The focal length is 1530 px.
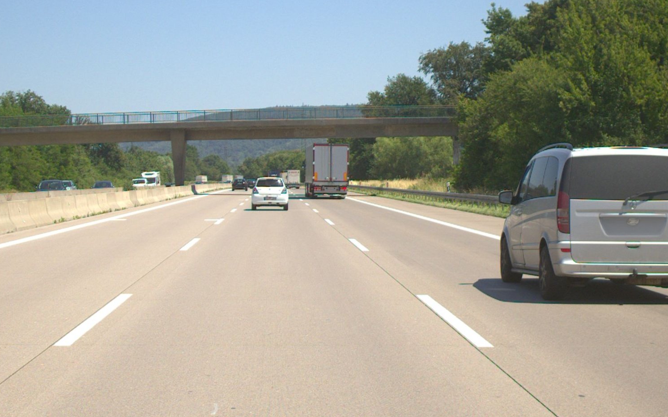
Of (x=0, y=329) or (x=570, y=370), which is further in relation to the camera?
(x=0, y=329)

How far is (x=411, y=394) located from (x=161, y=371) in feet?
7.24

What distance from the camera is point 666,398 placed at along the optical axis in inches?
425

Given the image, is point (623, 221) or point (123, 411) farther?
point (623, 221)

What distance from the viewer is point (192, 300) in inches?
732

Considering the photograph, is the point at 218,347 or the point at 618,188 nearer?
the point at 218,347

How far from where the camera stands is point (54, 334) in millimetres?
14340

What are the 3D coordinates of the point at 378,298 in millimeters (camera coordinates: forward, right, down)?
(19094, 550, 1109)

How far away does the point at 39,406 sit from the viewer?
32.9 ft

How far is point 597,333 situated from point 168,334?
4.17 metres

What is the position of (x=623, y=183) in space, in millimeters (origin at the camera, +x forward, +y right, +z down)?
(16986, 3192, -270)

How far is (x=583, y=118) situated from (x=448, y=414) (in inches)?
2639

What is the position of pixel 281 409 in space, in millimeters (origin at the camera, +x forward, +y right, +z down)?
(9978, -340, 1298)

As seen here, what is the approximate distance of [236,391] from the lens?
35.5 feet

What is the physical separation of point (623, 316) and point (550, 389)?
6.06 m

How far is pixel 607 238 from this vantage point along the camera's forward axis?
17.0m

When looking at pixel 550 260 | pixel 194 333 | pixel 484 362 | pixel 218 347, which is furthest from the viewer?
pixel 550 260

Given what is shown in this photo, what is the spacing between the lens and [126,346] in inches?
532

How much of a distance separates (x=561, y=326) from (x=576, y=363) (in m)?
3.86

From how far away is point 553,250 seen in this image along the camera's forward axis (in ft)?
63.6

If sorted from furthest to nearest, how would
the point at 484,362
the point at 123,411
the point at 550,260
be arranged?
the point at 550,260, the point at 484,362, the point at 123,411

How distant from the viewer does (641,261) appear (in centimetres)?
1697

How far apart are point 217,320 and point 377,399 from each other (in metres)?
5.60
